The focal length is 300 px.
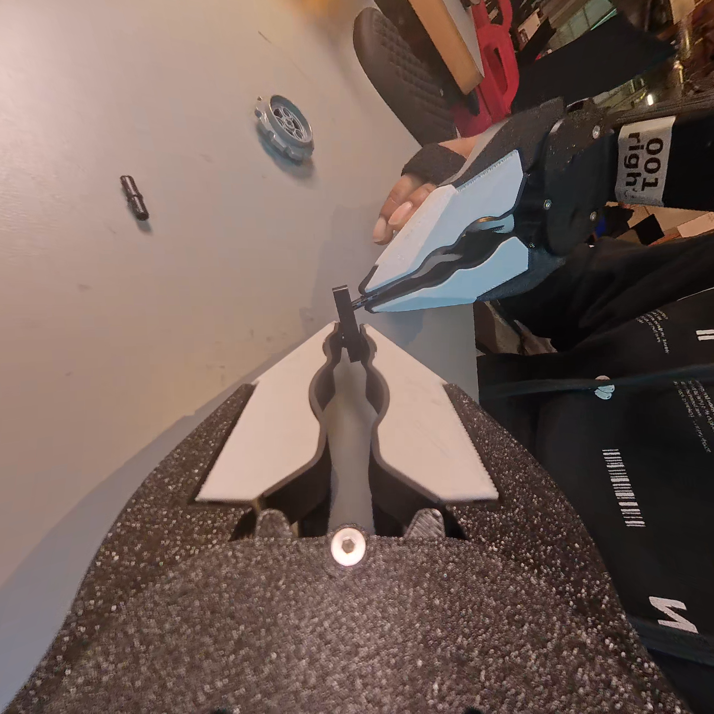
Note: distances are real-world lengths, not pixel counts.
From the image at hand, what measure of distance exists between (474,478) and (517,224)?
0.170 m

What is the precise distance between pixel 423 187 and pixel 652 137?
0.109m

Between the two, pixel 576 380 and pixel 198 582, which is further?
pixel 576 380

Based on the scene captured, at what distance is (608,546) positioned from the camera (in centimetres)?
19.4

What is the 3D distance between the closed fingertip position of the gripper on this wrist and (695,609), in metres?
0.246

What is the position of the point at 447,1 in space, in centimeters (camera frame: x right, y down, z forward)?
(12.6, -49.6, 41.8)

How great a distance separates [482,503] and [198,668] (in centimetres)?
5.4

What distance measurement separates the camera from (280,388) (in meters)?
0.094

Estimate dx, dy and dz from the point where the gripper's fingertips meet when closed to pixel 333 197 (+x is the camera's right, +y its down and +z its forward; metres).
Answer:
(-0.017, -0.099, 0.061)

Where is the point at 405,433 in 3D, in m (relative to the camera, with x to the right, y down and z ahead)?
(0.013, 0.020, 0.079)

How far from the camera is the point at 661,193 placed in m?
0.152

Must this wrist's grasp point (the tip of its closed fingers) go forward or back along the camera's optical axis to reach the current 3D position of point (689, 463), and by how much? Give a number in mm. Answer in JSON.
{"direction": "forward", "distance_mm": 39}

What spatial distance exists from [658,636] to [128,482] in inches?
11.07

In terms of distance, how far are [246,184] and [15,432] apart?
144 millimetres

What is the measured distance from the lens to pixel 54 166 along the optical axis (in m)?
0.105

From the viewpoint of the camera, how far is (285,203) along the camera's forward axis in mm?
179

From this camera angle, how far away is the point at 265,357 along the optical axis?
141 mm

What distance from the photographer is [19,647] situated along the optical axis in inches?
2.86

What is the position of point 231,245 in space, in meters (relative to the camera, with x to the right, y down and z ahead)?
(-0.061, -0.054, 0.145)

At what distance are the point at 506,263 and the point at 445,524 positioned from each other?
6.11 inches

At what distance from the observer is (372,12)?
12.65 inches

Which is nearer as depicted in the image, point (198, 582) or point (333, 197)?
point (198, 582)

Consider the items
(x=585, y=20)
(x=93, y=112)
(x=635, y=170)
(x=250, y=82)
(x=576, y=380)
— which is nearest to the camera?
(x=93, y=112)

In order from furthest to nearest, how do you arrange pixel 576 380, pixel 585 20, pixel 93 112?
pixel 585 20 → pixel 576 380 → pixel 93 112

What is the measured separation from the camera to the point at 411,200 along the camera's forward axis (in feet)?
0.565

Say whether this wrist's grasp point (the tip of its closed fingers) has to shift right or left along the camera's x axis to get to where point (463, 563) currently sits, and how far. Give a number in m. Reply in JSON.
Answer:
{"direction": "right", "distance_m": 0.018}

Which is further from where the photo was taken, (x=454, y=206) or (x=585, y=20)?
(x=585, y=20)
